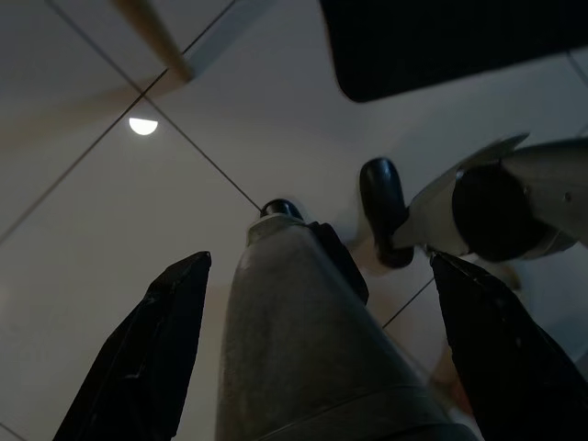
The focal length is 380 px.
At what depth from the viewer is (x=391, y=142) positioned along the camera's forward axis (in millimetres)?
636

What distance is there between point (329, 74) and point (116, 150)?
1.185 feet

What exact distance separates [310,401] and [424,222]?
1.186ft

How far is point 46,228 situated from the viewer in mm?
602

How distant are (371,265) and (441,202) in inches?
12.06

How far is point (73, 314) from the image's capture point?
2.077 feet

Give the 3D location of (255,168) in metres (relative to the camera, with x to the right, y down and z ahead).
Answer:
(-0.071, -0.082, 0.620)

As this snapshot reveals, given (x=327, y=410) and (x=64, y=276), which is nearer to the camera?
(x=327, y=410)

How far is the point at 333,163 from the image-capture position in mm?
633

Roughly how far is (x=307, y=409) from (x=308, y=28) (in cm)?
59.3

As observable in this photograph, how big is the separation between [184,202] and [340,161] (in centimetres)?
27.1

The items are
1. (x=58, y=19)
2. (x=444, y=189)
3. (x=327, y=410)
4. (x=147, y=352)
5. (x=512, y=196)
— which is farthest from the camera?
(x=58, y=19)

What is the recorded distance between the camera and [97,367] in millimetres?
70

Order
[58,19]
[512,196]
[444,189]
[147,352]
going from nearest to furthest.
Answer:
[147,352] → [512,196] → [444,189] → [58,19]

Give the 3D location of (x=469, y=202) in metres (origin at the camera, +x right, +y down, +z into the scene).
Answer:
(0.150, -0.014, 0.327)

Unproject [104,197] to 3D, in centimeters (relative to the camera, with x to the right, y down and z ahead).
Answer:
(-31.6, -3.4, 60.3)

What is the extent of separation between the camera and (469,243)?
341mm

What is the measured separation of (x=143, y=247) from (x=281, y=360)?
56.1 cm

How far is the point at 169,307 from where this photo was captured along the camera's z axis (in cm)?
8.3

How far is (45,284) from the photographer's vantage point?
0.619 metres

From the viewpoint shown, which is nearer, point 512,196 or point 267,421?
point 267,421

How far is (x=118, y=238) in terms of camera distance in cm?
61.8

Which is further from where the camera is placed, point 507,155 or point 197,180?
point 197,180
